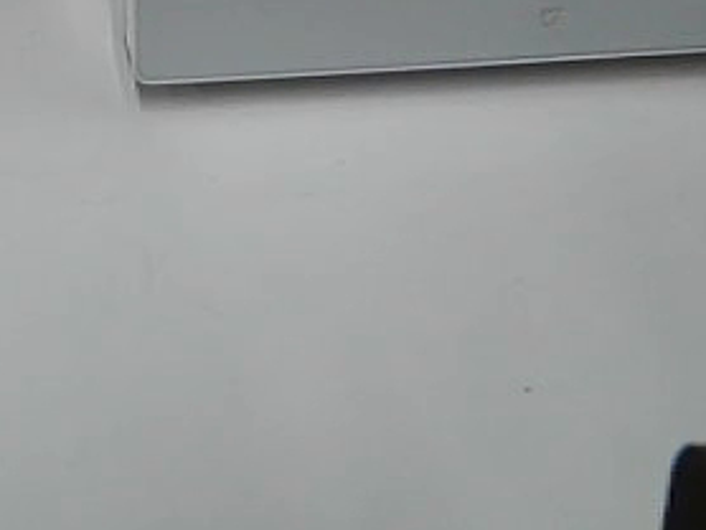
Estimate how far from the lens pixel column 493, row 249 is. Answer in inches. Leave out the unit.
20.4
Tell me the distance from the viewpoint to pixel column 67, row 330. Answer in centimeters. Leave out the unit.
46.4
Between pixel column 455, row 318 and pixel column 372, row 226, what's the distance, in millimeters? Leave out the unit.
55
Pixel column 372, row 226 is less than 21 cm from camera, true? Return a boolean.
False
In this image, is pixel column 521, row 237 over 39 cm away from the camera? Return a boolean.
True
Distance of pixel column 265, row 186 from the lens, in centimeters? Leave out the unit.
52.7
